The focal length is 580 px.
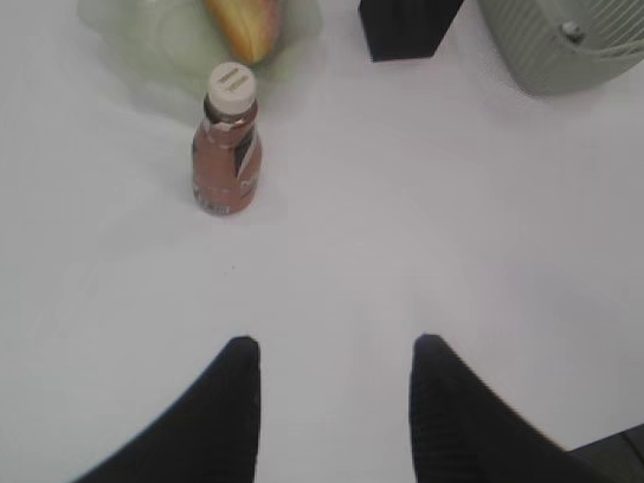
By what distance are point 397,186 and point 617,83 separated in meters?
0.309

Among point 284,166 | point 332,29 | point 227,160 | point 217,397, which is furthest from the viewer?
point 332,29

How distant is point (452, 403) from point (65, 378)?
43.4 centimetres

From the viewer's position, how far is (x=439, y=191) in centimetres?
57.5

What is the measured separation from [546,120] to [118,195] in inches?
17.56

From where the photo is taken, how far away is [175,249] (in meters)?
0.508

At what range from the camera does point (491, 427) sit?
84 mm

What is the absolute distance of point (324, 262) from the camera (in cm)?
52.8

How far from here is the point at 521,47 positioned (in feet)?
1.983

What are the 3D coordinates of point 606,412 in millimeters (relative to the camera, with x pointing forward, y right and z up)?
(527, 254, -152)

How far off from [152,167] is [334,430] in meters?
0.280

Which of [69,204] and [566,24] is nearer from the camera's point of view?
[69,204]

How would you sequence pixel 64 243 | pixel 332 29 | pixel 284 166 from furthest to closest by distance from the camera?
pixel 332 29
pixel 284 166
pixel 64 243

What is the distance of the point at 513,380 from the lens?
0.522 meters

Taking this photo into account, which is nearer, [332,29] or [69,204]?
[69,204]

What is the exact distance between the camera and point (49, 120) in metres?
0.529

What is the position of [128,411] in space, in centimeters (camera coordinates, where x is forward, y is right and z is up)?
(45.7, -14.9, -13.0)

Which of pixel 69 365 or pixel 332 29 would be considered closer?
pixel 69 365

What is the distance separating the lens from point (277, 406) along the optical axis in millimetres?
477

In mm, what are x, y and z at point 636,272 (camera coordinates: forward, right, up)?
(582, 312, -31)

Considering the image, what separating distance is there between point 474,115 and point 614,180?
0.164 metres

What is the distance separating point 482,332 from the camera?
20.93 inches
